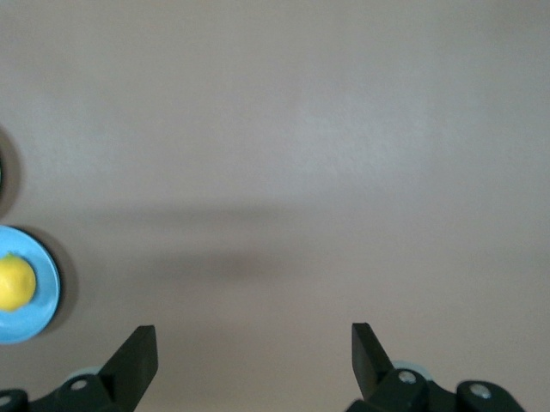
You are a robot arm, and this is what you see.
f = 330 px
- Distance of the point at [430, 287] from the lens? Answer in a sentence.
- From the look of it, the point at [430, 287] is 52.8cm from the camera.
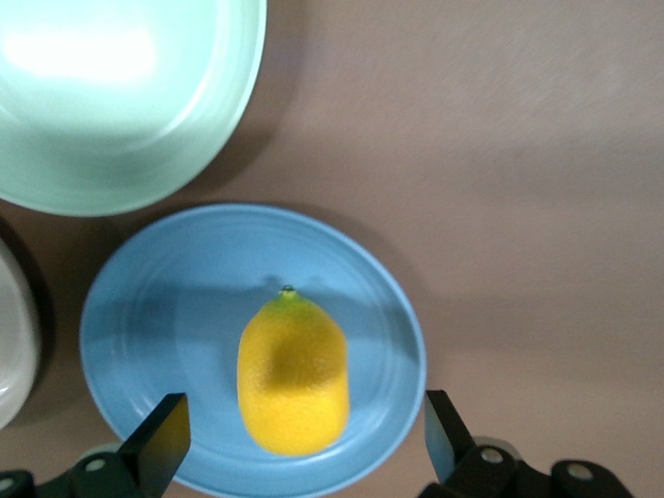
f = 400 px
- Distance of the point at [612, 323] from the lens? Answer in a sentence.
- From the look of it, the point at [612, 323] is 23.2cm from the camera.
